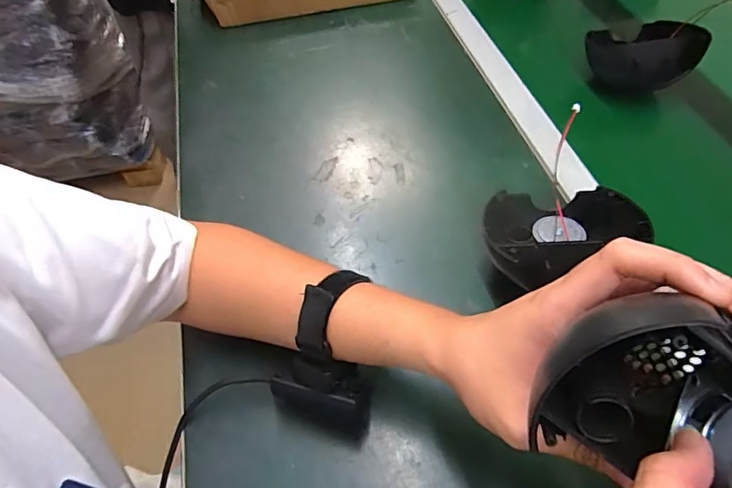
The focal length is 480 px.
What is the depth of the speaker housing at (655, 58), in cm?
57.8
